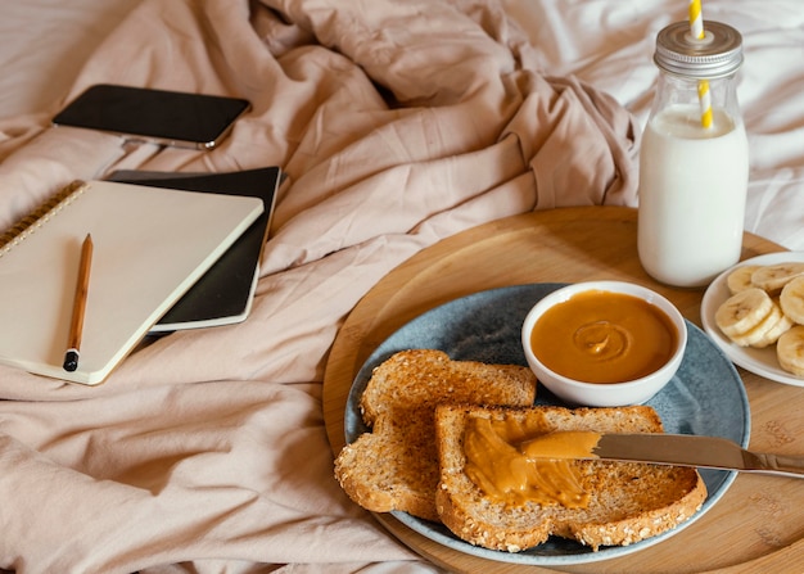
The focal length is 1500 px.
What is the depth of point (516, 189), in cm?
108.9
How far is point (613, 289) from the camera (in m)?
0.958
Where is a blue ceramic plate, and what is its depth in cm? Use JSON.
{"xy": [500, 342], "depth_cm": 98.0}
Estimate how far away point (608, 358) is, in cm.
90.9
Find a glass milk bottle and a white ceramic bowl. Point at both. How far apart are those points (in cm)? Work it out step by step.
Glass milk bottle: at (694, 158), depth: about 94.7 cm
White ceramic bowl: at (605, 389), depth: about 88.5 cm
Gap across the image: about 15.6 cm
Depth gap = 94.7 - 88.5 = 6.2 cm
Total distance = sqrt(gap across the image^2 + depth gap^2) = sqrt(15.6^2 + 6.2^2) = 16.8 cm
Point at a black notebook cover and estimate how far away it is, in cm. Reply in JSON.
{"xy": [234, 263], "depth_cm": 102.7}
